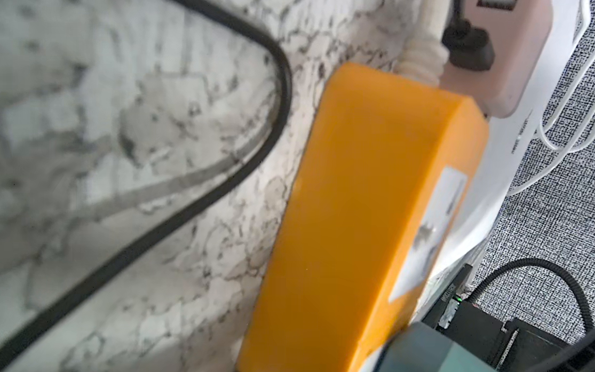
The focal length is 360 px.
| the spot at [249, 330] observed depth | 0.09 m |
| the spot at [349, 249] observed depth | 0.08 m |
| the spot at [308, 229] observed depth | 0.08 m |
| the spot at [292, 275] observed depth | 0.08 m |
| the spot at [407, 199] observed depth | 0.07 m |
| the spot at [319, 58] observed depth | 0.07 m |
